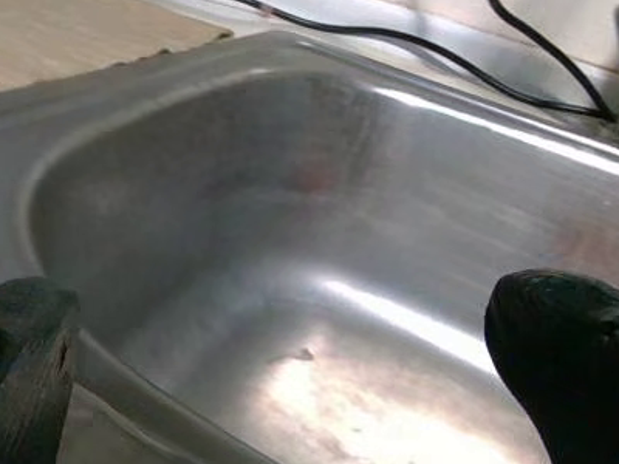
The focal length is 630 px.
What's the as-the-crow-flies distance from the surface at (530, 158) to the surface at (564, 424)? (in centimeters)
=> About 36.0 centimeters.
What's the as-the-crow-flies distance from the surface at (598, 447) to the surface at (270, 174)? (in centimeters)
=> About 34.3 centimeters.
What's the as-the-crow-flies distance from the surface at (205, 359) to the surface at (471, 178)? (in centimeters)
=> About 21.6 centimeters.
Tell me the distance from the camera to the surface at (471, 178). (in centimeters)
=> About 43.7 centimeters.
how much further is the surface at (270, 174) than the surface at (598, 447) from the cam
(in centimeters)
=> About 33.1 centimeters.
